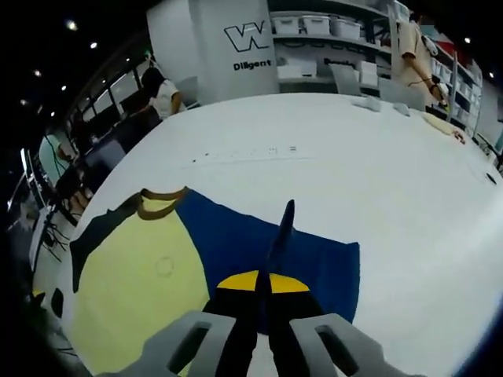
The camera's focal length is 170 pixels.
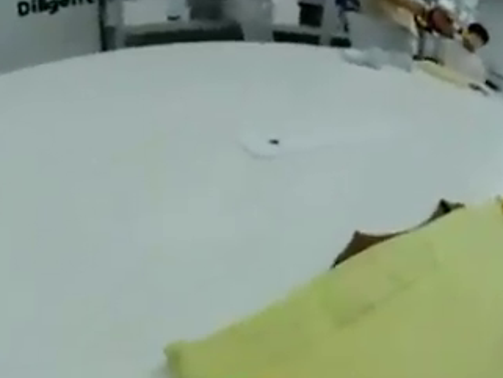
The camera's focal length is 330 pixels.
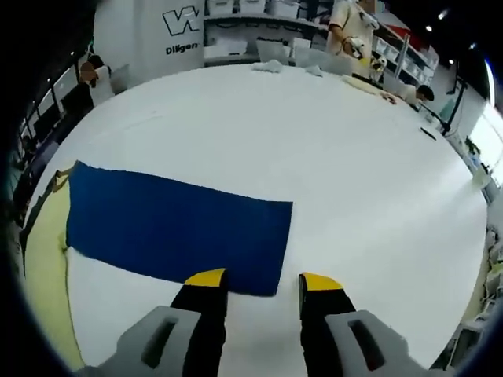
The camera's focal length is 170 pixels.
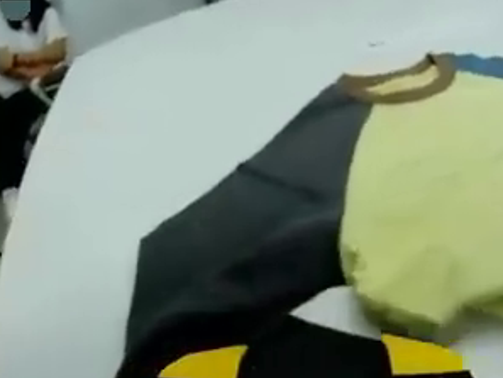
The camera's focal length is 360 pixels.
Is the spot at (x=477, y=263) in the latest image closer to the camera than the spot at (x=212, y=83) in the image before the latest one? Yes
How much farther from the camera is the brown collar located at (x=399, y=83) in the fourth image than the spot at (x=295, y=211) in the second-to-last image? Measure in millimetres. 171 millimetres
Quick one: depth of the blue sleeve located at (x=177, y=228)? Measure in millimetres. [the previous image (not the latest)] 136 millimetres
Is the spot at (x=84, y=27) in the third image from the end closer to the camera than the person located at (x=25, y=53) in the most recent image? No
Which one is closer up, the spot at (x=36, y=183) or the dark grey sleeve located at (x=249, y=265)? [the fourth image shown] The dark grey sleeve located at (x=249, y=265)
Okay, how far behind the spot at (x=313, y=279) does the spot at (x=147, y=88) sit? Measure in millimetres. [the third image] 385 millimetres
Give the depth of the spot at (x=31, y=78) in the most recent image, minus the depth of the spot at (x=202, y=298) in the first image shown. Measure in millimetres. 1260 millimetres
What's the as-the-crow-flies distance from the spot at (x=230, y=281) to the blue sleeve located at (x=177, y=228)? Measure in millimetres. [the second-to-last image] 67 millimetres
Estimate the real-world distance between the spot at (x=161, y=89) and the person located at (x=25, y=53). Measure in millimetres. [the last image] 1430 millimetres
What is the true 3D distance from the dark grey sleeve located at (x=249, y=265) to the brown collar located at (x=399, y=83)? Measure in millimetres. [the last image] 244 millimetres
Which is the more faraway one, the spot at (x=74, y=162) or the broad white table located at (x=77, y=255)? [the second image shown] The spot at (x=74, y=162)
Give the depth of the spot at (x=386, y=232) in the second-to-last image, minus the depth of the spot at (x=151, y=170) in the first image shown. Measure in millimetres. -249 millimetres
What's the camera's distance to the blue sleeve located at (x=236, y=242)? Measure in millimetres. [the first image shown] 205 millimetres
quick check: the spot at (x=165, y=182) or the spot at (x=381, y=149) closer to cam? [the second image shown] The spot at (x=165, y=182)
